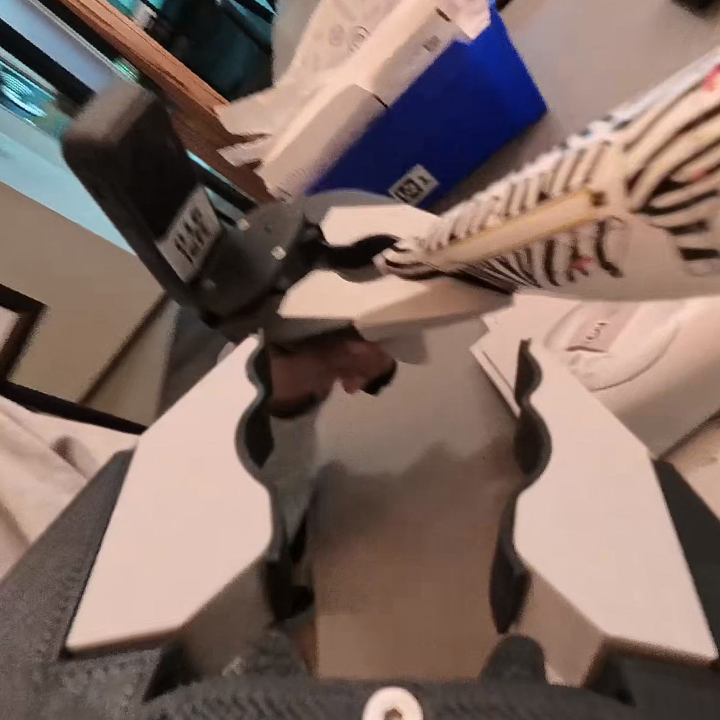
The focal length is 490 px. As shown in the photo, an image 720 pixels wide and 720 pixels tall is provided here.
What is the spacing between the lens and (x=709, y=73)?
0.344 feet

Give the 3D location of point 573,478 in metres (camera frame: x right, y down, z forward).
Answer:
(0.037, 0.021, 0.081)

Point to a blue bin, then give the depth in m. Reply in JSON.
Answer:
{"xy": [444, 111], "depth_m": 0.418}

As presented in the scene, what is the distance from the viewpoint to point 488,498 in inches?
11.75

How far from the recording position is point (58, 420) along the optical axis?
0.440 metres

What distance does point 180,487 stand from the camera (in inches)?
3.28

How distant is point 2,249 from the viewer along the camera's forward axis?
3539mm

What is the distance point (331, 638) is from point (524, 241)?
0.316m

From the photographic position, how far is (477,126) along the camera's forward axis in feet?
1.411

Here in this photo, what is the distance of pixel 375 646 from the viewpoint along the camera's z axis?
1.027 ft

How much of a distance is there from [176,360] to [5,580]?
356.7 centimetres

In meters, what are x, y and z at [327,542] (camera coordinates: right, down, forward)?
(-0.024, 0.150, 0.394)

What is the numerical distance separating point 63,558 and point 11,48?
2.346 feet

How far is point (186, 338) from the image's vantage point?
138.38 inches
